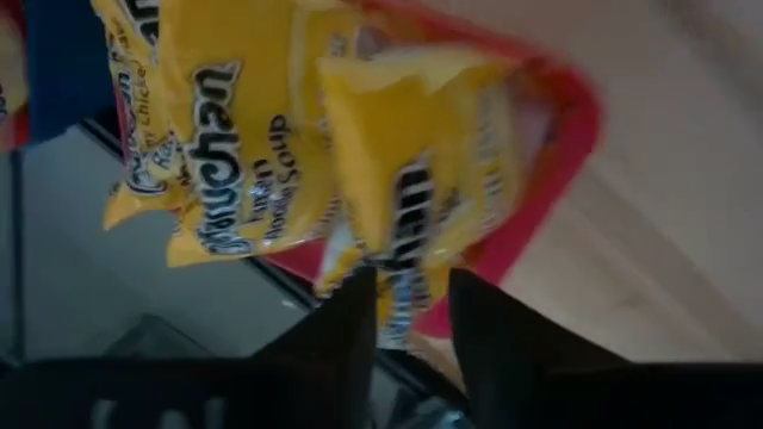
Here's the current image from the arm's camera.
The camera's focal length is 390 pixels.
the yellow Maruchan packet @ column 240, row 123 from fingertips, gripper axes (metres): left: 0.05, up: 0.04, forward: 0.02
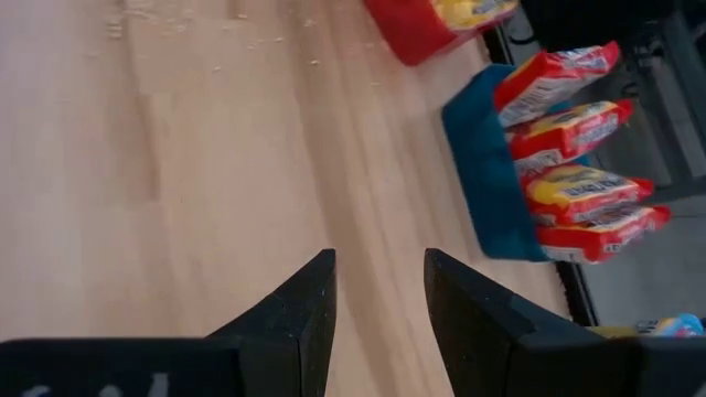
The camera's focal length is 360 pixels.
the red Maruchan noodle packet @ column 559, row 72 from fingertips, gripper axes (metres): right: 0.15, up: 0.05, forward: 0.20
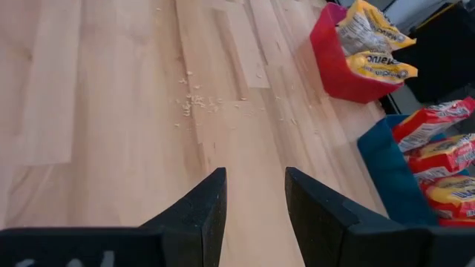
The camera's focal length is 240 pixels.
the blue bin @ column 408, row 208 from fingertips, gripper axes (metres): right: 0.23, down: 0.16, forward: 0.18
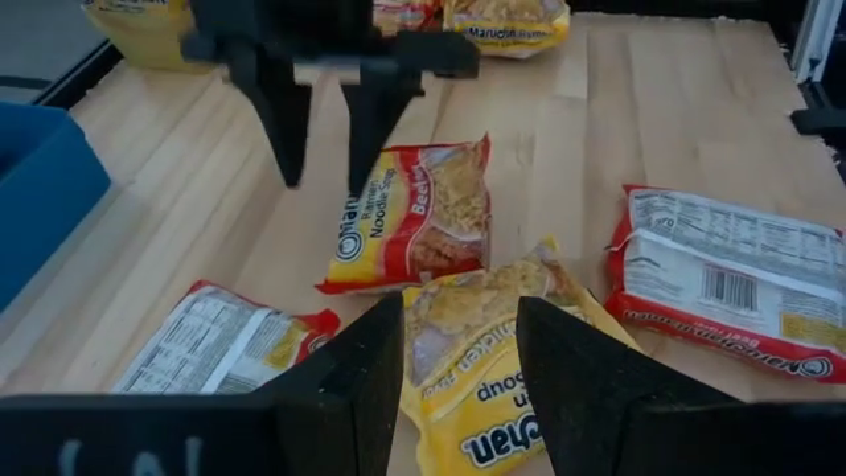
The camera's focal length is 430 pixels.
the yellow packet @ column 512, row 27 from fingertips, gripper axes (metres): right: 0.07, up: 0.11, forward: 0.37
